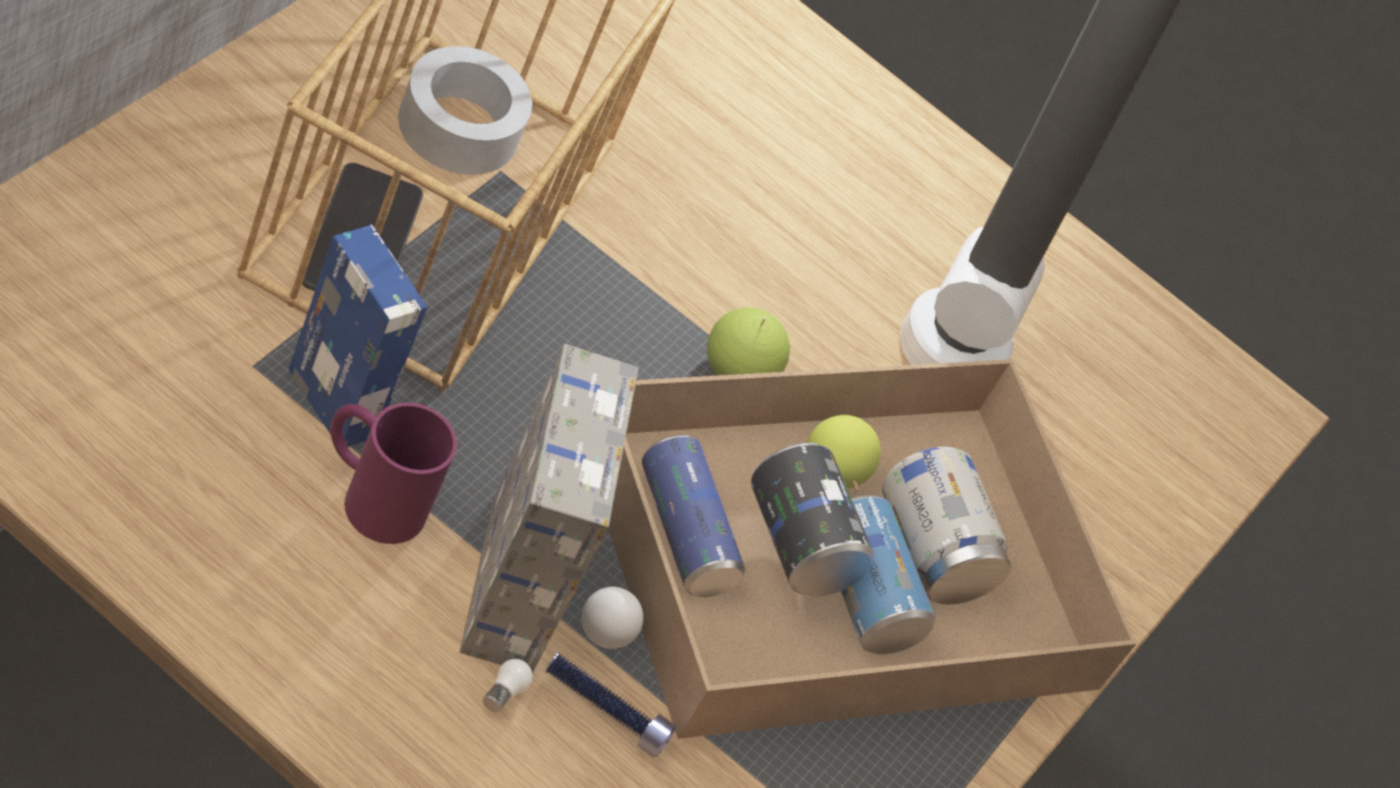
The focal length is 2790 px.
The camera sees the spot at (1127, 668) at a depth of 3.26 m.
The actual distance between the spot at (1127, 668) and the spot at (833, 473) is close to 1.06 m.
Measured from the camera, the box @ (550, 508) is 2.06 m away.
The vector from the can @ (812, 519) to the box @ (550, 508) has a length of 0.30 m.
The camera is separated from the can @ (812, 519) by 2.28 m.
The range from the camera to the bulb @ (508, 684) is 2.19 m.
